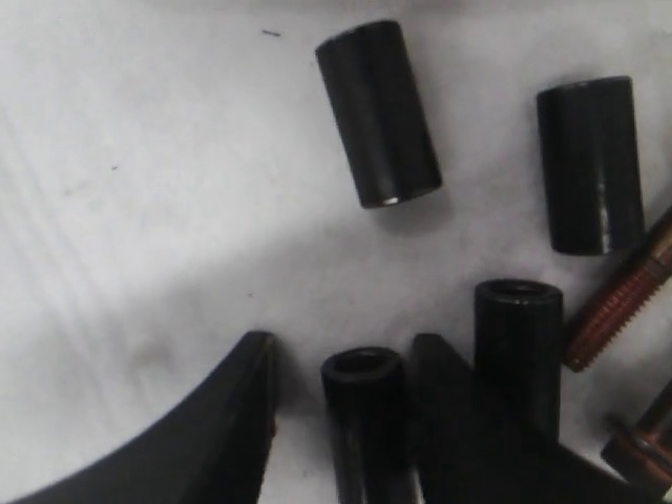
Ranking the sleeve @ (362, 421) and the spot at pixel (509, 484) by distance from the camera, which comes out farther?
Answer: The sleeve @ (362, 421).
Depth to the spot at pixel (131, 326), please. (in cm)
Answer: Approximately 11.2 centimetres.
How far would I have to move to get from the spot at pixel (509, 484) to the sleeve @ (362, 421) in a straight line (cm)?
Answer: Approximately 4.1 centimetres.
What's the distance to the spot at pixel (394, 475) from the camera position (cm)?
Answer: Approximately 10.3 centimetres.
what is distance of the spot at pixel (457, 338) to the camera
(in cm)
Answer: Approximately 11.4 centimetres.
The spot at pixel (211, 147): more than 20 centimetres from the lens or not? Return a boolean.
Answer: False
